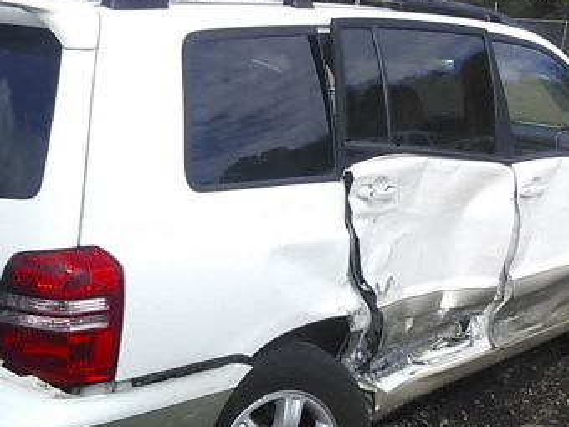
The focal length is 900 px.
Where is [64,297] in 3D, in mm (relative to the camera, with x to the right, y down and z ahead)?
(-568, 216, 2296)

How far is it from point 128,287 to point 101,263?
0.09 meters

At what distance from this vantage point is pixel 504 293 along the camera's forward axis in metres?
3.72

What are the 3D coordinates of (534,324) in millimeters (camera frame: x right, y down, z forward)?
(1113, 493, 3991)

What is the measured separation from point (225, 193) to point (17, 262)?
0.63m

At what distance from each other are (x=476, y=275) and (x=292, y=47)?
1.21 m

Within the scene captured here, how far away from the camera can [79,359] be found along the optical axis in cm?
232

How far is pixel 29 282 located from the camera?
7.59 feet

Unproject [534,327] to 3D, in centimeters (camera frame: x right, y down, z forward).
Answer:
(112, 51, 400)

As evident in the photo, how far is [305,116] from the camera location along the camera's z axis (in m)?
2.99

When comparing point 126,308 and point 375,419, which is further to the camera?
point 375,419

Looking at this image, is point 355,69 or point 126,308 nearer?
point 126,308

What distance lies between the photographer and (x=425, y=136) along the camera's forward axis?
3411 mm

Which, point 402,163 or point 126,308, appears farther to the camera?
point 402,163

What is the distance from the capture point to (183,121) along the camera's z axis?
258 cm

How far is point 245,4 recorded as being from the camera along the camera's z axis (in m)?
3.11

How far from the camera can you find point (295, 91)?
2980mm

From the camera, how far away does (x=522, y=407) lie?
4.20 meters

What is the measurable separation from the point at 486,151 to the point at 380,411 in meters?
1.15

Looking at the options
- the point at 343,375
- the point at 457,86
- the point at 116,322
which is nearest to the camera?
the point at 116,322

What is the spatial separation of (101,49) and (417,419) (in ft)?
7.62

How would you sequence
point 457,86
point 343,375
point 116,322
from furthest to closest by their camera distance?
point 457,86, point 343,375, point 116,322

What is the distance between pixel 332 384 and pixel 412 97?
1.15m
